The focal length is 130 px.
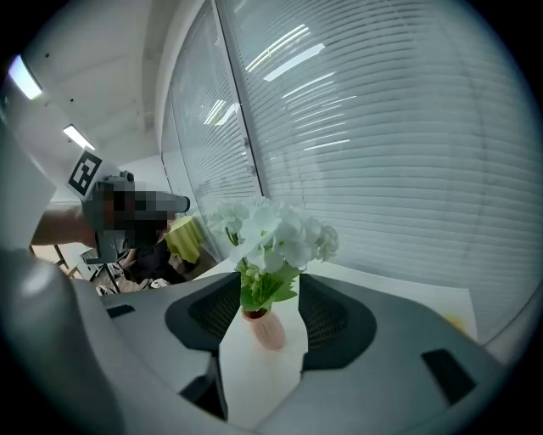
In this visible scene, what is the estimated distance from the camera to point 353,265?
0.349 m

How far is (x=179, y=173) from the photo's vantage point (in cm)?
150.2

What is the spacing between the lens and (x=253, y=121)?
410 millimetres

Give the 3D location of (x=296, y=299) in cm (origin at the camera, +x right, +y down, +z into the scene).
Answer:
(7.0, 22.2, 28.6)

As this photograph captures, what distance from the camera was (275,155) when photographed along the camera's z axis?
408 millimetres

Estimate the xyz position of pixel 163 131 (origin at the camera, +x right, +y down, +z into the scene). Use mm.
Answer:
(-1884, -1447, 1665)

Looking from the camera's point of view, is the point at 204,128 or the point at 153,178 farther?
the point at 153,178

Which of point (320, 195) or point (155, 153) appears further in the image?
point (155, 153)

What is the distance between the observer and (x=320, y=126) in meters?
0.276

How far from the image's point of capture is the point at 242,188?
60.0 cm

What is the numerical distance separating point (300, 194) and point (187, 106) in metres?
1.112

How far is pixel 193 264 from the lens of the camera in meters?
1.806

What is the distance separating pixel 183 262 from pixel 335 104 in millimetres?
2571

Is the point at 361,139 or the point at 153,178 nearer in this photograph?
the point at 361,139

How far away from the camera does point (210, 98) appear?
502mm

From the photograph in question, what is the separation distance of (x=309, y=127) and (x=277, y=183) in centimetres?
21.0

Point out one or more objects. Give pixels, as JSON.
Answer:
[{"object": "vase", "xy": [265, 327]}]

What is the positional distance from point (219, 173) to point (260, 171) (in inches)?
13.99
